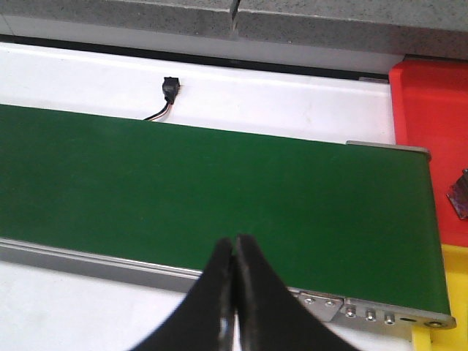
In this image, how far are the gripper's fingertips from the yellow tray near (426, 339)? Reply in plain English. The gap between the jaw tips and the yellow tray near (426, 339) is about 25.5 cm.
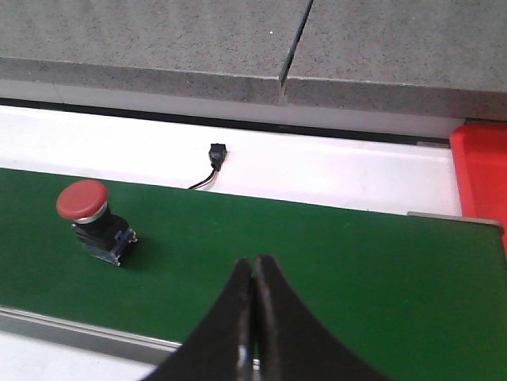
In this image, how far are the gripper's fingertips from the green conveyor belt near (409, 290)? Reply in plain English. The gap between the jaw tips and the green conveyor belt near (409, 290) is about 22.9 cm.
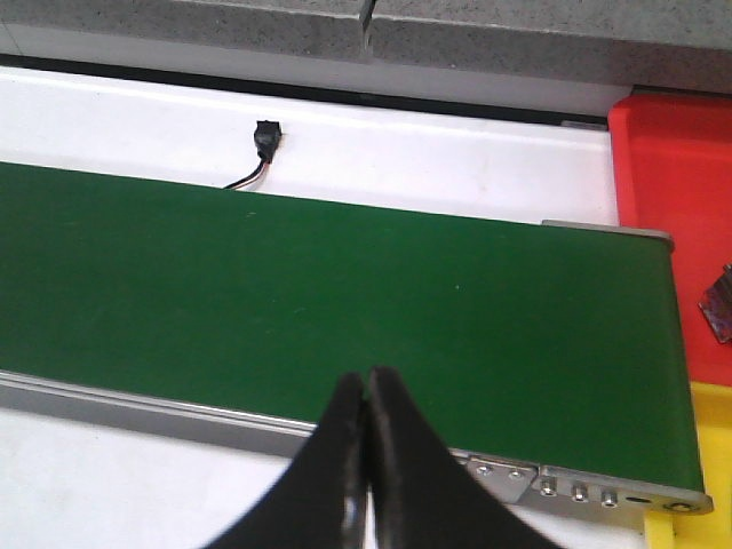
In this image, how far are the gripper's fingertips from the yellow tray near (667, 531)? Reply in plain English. The gap between the jaw tips and the yellow tray near (667, 531) is about 25.5 cm.
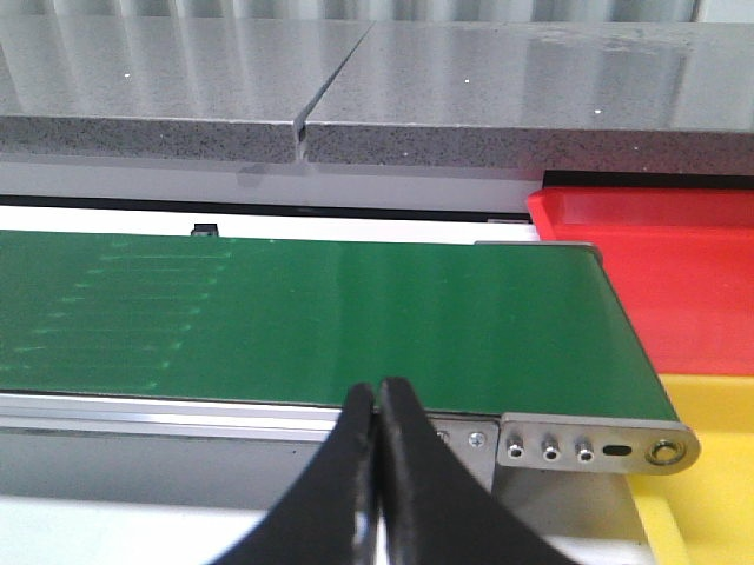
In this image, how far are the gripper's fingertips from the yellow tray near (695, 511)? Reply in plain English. The gap between the jaw tips and the yellow tray near (695, 511) is about 24.1 cm.
